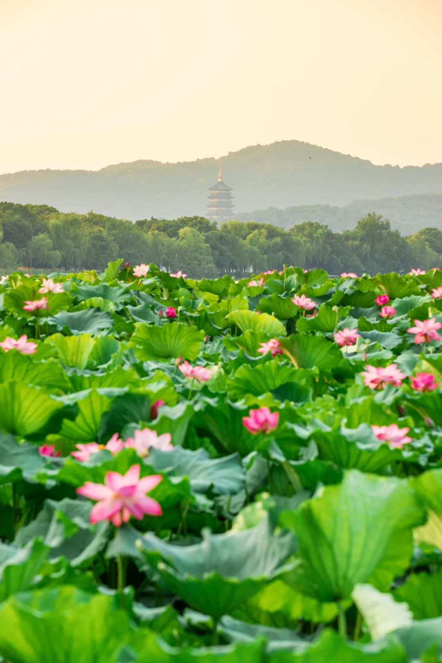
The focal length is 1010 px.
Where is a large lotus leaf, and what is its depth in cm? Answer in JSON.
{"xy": [219, 565], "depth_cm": 275.3}
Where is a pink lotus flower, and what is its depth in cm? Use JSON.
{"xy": [122, 497], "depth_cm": 279.3}
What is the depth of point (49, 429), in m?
3.944
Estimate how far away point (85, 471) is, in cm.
308.4
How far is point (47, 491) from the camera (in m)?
3.391
